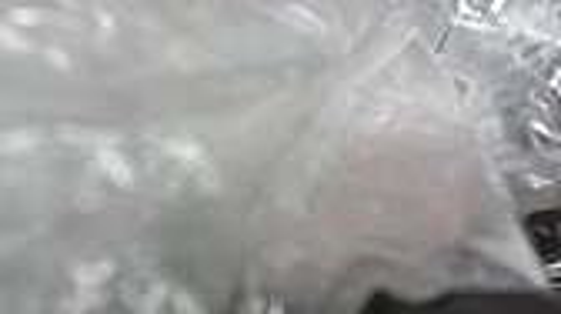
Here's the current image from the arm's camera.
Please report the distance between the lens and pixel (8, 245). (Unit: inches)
roughly 3.3 inches
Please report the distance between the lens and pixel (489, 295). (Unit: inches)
roughly 2.4 inches
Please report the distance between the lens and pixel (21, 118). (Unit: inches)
roughly 3.8 inches
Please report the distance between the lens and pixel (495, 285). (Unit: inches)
roughly 4.6 inches
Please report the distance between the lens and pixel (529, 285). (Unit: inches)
roughly 5.3 inches
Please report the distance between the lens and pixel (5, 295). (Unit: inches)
roughly 3.2 inches
